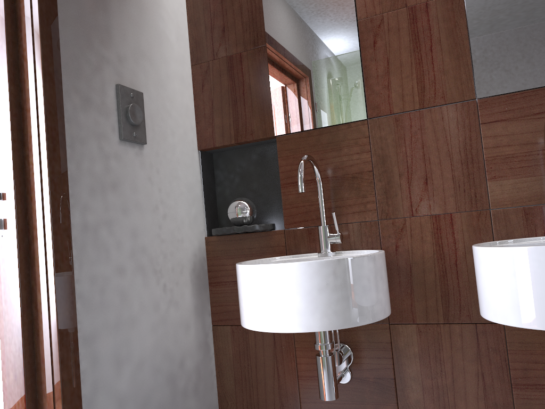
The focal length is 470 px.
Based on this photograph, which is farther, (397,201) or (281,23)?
(281,23)

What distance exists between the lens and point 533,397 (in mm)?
1278

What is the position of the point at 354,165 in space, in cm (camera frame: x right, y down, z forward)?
(26, -12, 149)

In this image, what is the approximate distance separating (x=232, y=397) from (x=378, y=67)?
47.5 inches

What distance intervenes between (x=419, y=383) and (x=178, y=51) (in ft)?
4.44

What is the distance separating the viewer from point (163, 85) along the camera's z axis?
5.19 ft

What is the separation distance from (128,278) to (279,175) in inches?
23.4

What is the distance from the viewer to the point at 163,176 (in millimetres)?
1525

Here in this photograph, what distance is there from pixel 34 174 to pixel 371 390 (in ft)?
3.71

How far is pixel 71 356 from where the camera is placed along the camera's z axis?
3.67ft

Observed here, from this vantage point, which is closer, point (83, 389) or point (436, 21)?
point (83, 389)

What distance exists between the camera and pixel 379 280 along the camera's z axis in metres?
1.19

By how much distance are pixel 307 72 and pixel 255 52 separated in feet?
0.72

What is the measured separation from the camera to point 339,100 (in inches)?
59.6

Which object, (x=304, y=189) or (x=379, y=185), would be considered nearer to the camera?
(x=304, y=189)

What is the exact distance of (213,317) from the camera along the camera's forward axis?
1.69m

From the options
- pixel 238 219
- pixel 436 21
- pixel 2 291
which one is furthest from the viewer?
pixel 238 219

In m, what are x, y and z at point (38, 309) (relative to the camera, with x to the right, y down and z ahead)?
(-0.55, 0.25, 1.11)

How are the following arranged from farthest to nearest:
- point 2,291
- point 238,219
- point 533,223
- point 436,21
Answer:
point 238,219 → point 436,21 → point 533,223 → point 2,291

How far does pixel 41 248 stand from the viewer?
1.11 m

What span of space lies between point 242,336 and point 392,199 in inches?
27.3

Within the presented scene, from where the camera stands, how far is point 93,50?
1298 millimetres

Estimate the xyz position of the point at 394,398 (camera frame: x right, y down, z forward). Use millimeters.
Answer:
(368, 584, 1424)
